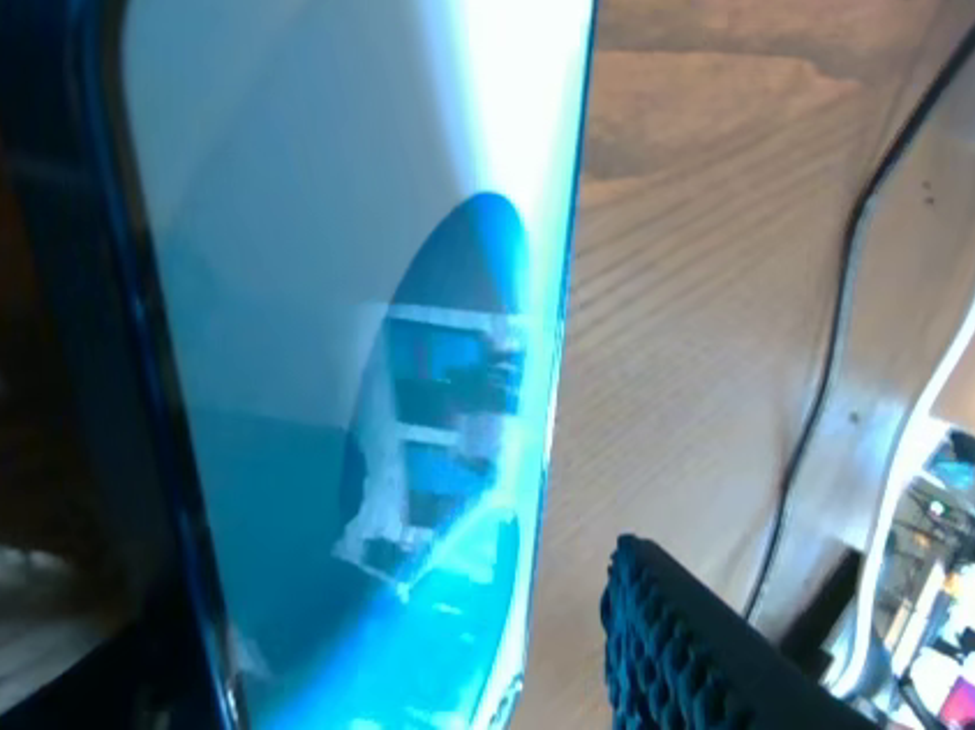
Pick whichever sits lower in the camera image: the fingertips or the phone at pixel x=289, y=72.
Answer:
The fingertips.
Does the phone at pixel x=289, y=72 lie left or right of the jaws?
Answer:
Left.
